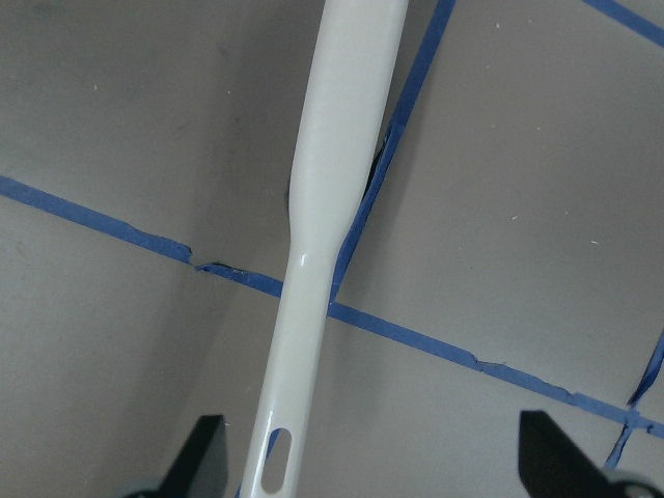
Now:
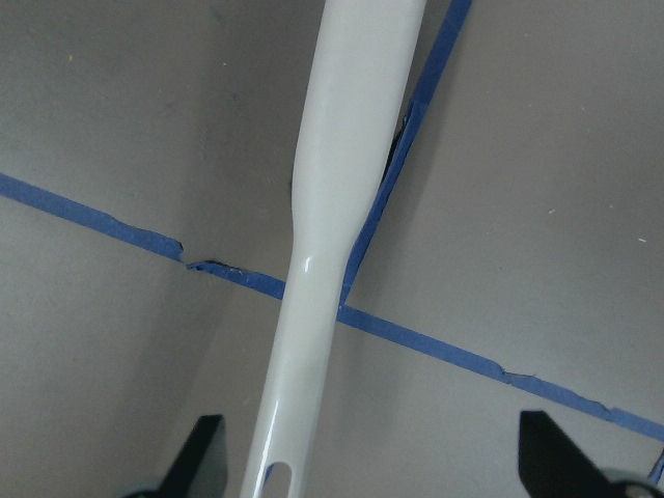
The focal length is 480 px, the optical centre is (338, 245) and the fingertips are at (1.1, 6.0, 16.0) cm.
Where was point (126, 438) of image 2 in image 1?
[137, 424]
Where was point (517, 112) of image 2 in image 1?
[481, 132]
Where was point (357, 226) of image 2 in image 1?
[346, 227]
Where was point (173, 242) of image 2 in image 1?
[183, 246]
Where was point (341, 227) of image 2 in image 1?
[332, 230]
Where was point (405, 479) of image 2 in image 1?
[391, 460]
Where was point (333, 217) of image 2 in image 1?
[325, 221]
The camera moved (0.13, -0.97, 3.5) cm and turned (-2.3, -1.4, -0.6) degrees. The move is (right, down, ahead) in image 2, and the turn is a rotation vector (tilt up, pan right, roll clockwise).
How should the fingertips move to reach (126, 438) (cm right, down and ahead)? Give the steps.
Match in image 1: (137, 424)
Lens distortion: small
Without the rotation = (137, 424) rotated by (2.3, 1.4, 0.6) degrees = (152, 399)
Disparity in y = 399 - 438 = -39 px
Pixels from centre = 399 - 245 = 154 px
Depth = (focal length * move down - pixels from centre * move ahead) / disparity = (480 * (-0.97) - 154 * 3.5) / (-39) = (-465.6 - 539) / (-39) = -1004.6 / (-39) = 25.8 cm
Right of the camera = (x - centre x) * depth / focal length = (126 - 338) * 25.8 / 480 = -11.4 cm
Down from the camera = (y - centre y) * depth / focal length = (438 - 245) * 25.8 / 480 = 10.4 cm
Offset = (right, down, depth) - fingertips = (-11.4, 10.4, 25.8) - (1.1, 6.0, 16.0) = (-12.5, 4.4, 9.8) cm
Between the fingers? no
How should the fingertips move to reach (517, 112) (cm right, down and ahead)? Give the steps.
Match in image 1: (481, 132)
Lens distortion: small
Without the rotation = (481, 132) rotated by (2.3, 1.4, 0.6) degrees = (497, 112)
Disparity in x = 497 - 517 = -20 px
Pixels from centre = 497 - 338 = 159 px
Depth = (focal length * move right - pixels from centre * move ahead) / disparity = (480 * 0.13 - 159 * 3.5) / (-20) = (62.4 - 556.5) / (-20) = -494.1 / (-20) = 24.7 cm
Right of the camera = (x - centre x) * depth / focal length = (517 - 338) * 24.7 / 480 = 9.2 cm
Down from the camera = (y - centre y) * depth / focal length = (112 - 245) * 24.7 / 480 = -6.8 cm
Offset = (right, down, depth) - fingertips = (9.2, -6.8, 24.7) - (1.1, 6.0, 16.0) = (8.1, -12.8, 8.7) cm
Between the fingers? no
